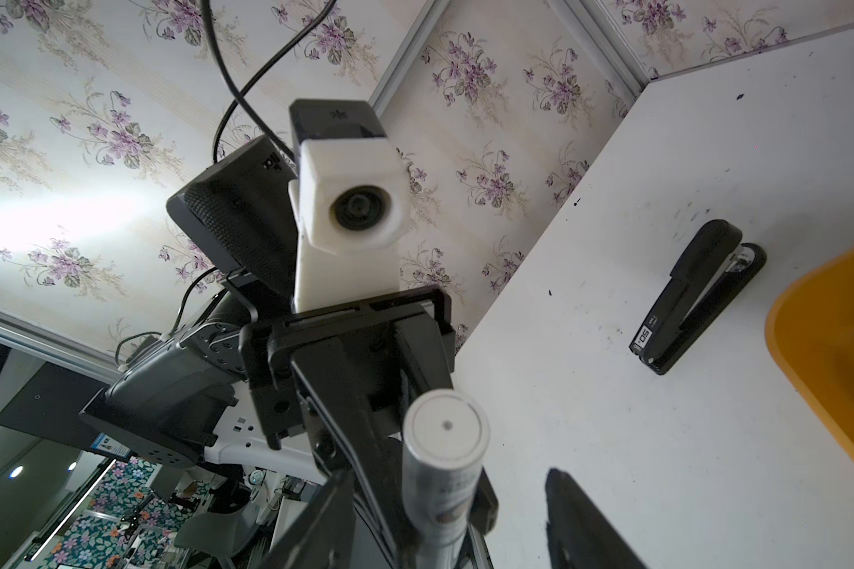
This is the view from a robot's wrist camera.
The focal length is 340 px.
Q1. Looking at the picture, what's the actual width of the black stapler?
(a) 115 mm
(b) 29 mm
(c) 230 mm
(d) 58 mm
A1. (d) 58 mm

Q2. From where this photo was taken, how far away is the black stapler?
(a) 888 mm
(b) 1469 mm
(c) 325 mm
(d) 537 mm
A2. (c) 325 mm

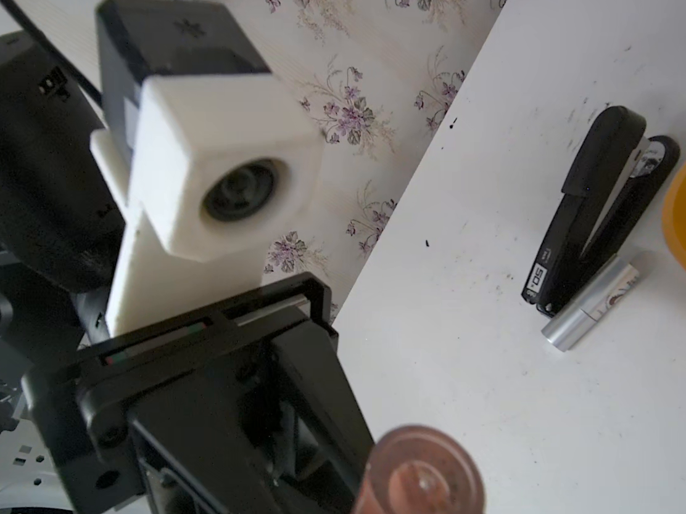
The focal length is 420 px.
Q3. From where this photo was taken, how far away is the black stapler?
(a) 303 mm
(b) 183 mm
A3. (a) 303 mm

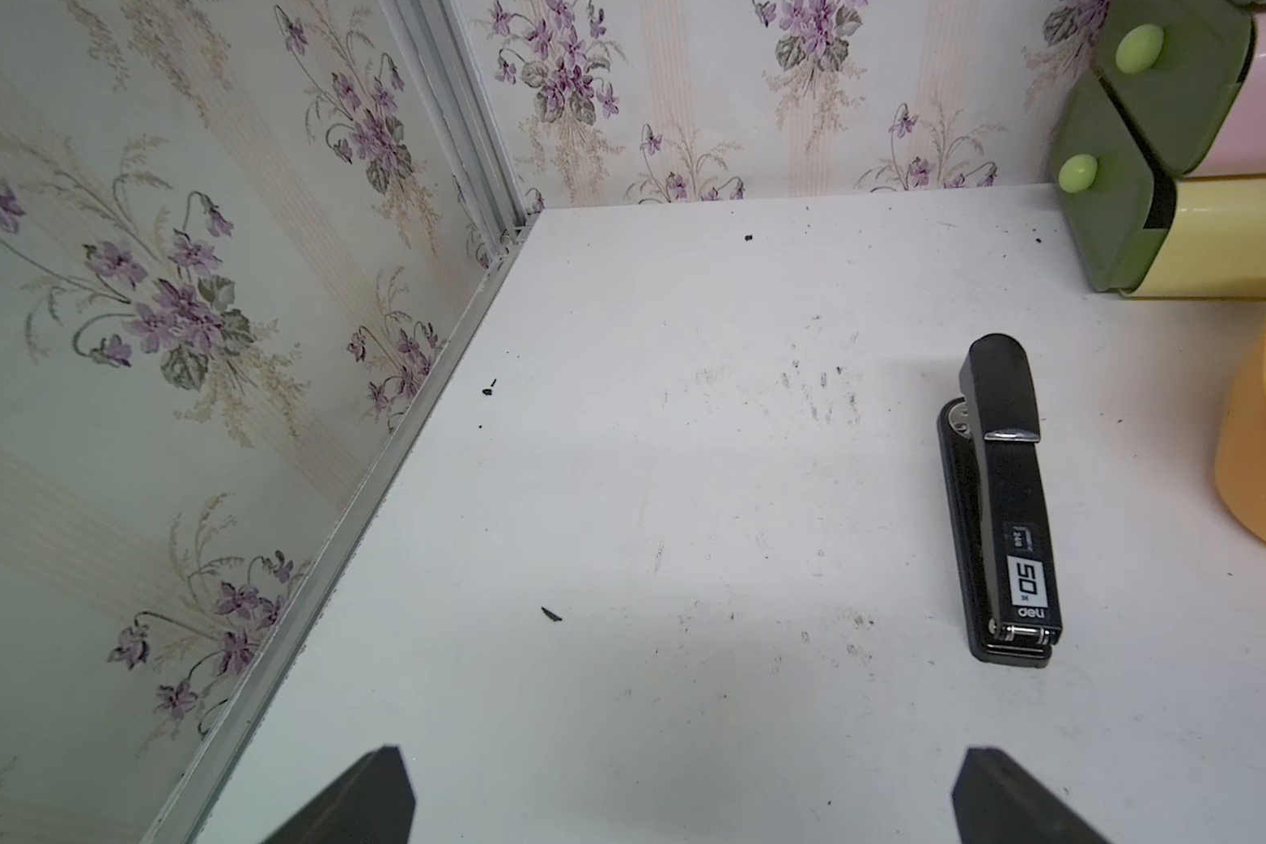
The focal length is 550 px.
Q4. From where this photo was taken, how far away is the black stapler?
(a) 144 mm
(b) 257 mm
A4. (b) 257 mm

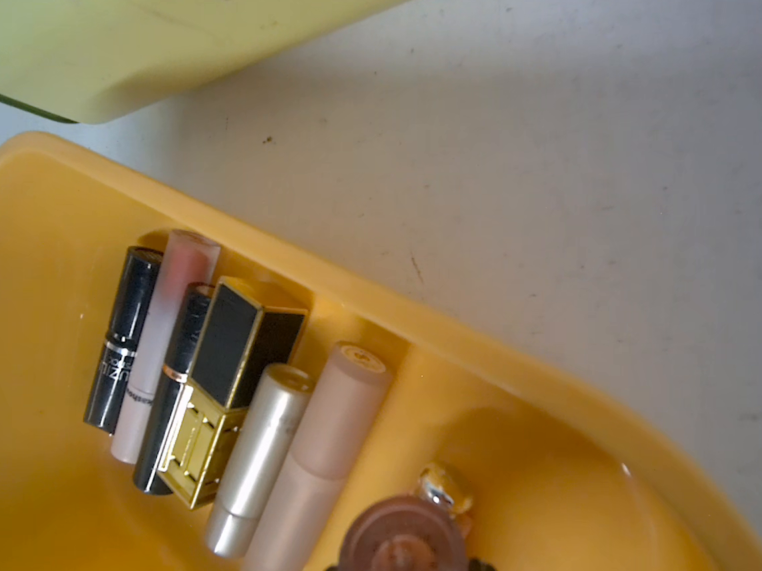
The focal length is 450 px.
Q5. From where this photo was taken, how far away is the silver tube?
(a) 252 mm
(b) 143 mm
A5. (b) 143 mm

